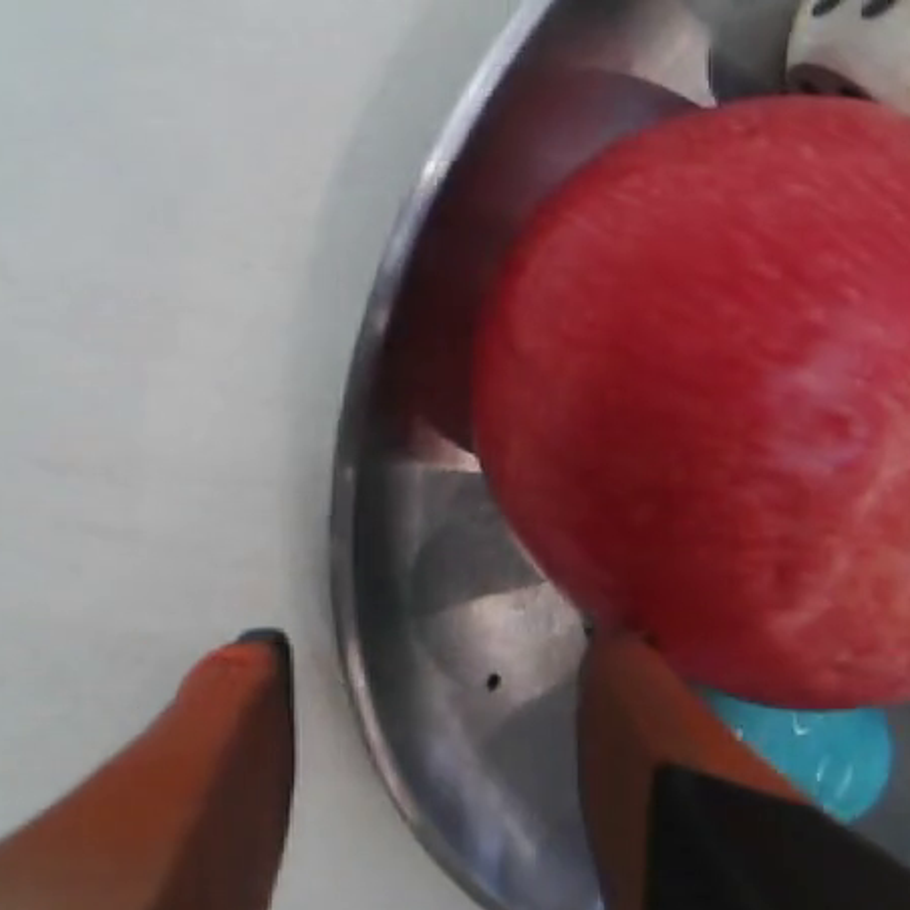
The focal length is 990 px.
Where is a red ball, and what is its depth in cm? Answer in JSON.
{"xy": [780, 385], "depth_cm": 10.6}
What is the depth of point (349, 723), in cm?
18.5
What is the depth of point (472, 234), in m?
0.147
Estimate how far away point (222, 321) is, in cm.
15.0
